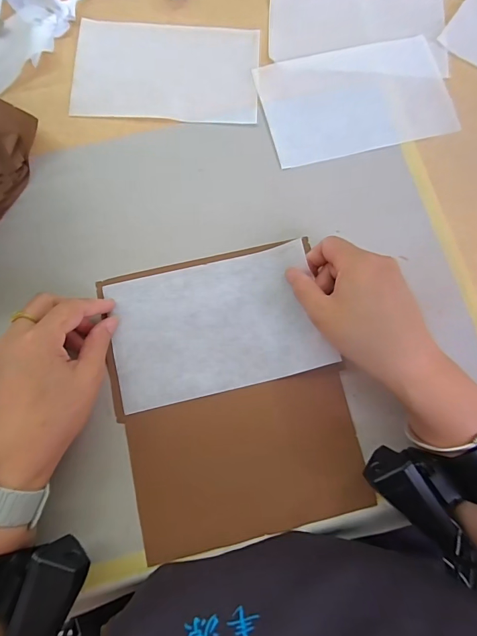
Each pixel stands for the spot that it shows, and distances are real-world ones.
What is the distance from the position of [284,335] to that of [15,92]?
348mm

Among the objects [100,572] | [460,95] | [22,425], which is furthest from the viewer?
[460,95]

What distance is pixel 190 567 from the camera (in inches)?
10.09

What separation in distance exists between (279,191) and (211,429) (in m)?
0.222

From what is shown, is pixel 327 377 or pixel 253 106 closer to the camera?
pixel 327 377

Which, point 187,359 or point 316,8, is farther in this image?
point 316,8

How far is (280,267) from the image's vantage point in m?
0.342

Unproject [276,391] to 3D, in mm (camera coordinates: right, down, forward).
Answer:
(31, 61, 329)

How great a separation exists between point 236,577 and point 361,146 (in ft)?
1.207

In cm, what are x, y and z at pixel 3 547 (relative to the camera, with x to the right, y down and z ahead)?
(-14.8, 14.3, 24.2)

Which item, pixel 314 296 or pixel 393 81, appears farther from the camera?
pixel 393 81

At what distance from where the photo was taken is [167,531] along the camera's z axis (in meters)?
0.297

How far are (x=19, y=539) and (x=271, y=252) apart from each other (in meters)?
0.279

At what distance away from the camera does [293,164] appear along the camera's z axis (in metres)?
0.369

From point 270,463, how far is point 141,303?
170mm

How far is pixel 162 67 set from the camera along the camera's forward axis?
383 millimetres

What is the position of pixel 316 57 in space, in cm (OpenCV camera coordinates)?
(7.6, -25.8, 38.7)

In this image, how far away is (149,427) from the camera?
31.5 centimetres

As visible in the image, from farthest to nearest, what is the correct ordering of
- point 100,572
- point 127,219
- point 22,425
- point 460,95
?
point 460,95 → point 127,219 → point 100,572 → point 22,425

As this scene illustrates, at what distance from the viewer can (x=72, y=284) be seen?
1.100 ft

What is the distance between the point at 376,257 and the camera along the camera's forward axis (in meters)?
0.291

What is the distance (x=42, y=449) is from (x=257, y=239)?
23.8 centimetres

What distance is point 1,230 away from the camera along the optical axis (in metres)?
0.339
